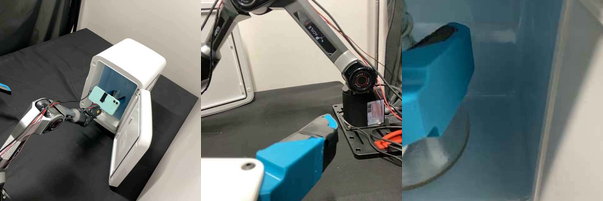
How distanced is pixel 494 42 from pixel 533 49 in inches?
2.86

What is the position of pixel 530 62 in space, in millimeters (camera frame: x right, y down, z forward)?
(23, -31, 217)

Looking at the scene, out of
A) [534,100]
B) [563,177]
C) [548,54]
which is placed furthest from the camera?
[534,100]

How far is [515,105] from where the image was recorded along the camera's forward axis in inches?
11.17

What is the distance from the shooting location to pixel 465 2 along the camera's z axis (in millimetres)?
243

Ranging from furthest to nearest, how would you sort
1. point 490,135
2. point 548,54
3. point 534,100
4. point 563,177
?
point 490,135, point 534,100, point 548,54, point 563,177

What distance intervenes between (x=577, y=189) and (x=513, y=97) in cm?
18.1

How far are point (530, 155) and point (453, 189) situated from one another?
63 millimetres

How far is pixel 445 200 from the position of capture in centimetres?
20.7

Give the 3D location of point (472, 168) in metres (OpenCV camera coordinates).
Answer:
(-0.023, 0.054, 0.228)

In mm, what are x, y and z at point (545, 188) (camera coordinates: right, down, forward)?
(27, 55, 174)

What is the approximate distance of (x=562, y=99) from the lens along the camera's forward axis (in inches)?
5.18

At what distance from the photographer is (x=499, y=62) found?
280 mm

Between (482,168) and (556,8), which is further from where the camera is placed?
(482,168)

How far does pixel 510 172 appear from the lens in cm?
22.4

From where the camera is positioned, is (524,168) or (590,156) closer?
(590,156)

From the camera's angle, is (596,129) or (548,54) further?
(548,54)

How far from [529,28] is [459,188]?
0.14 meters

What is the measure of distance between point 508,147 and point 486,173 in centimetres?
3.1

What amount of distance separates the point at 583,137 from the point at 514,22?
17.4 centimetres

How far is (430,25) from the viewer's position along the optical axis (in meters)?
0.25

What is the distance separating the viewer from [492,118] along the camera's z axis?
0.27m

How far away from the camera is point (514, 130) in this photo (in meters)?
0.26
